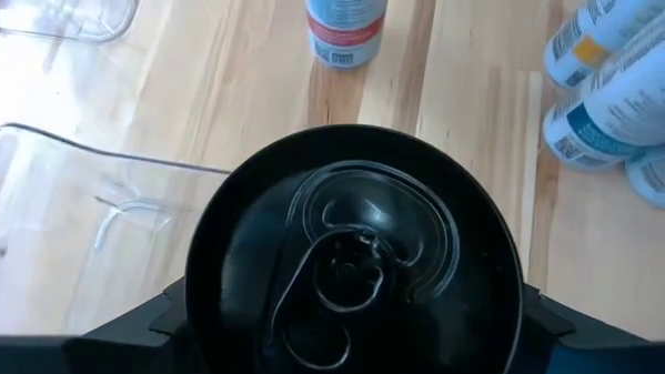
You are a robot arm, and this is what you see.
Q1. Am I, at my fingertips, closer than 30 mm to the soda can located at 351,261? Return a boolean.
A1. False

